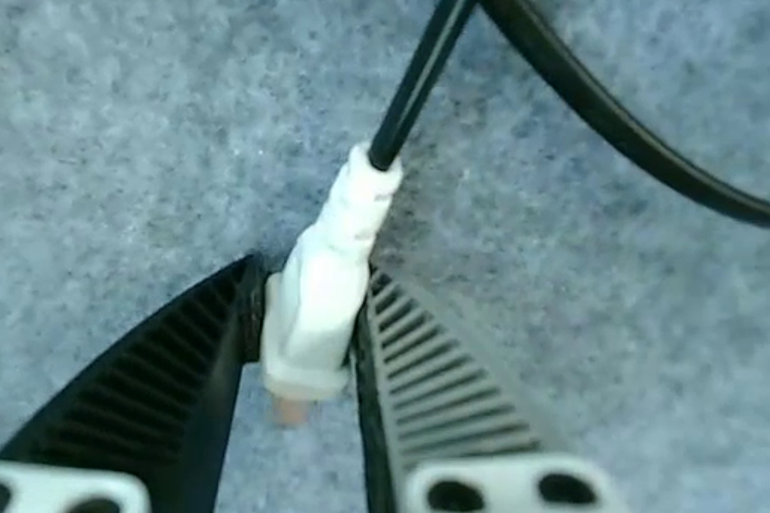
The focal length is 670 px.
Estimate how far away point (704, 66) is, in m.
0.105
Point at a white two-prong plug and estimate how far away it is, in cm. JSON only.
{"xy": [317, 295], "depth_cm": 10.4}
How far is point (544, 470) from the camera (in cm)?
7.5
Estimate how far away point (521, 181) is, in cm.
11.3
